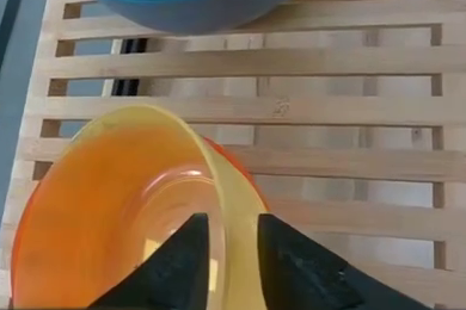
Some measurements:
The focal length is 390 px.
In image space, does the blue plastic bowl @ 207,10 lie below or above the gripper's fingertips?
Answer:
above
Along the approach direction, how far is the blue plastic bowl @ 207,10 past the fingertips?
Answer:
approx. 0.071 meters
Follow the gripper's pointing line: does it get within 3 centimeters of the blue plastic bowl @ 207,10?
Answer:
no
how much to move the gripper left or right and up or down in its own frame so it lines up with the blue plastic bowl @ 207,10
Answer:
left by 0.007 meters, up by 0.060 meters
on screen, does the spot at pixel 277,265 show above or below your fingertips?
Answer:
below
